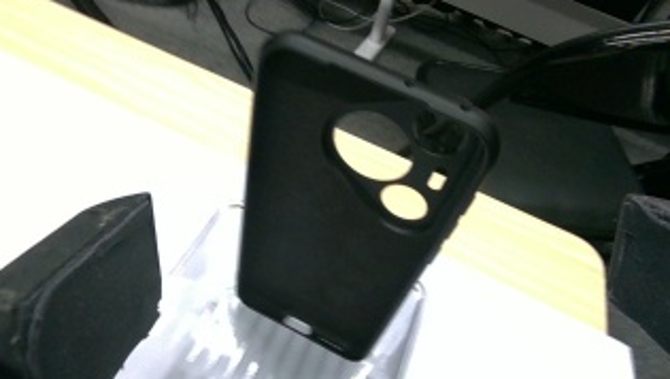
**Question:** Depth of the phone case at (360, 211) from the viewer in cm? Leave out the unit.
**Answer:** 17.0

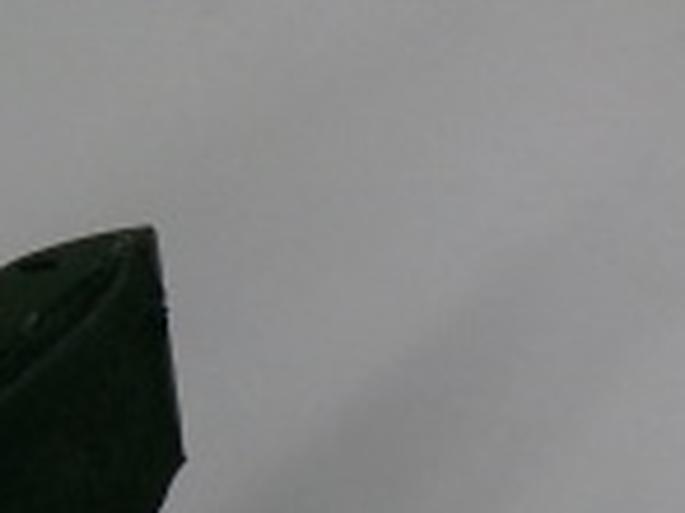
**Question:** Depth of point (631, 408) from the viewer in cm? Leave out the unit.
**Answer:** 24.1

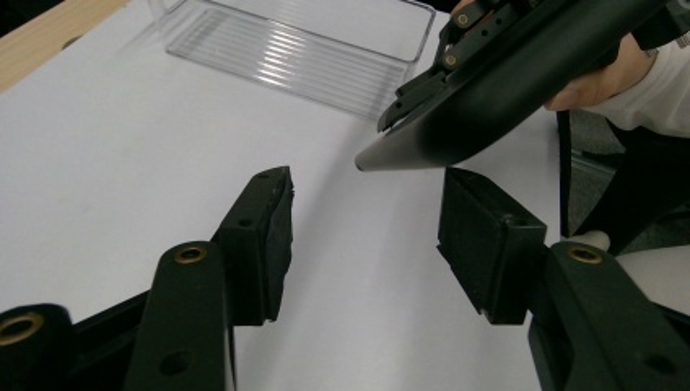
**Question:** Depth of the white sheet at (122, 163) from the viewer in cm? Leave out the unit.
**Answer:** 28.7

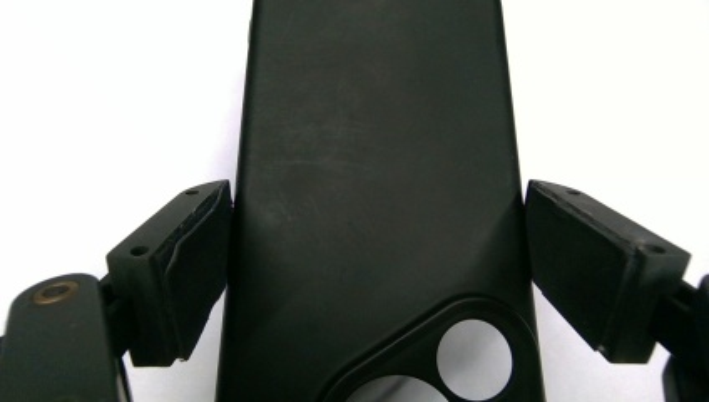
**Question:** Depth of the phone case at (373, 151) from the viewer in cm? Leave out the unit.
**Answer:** 9.2

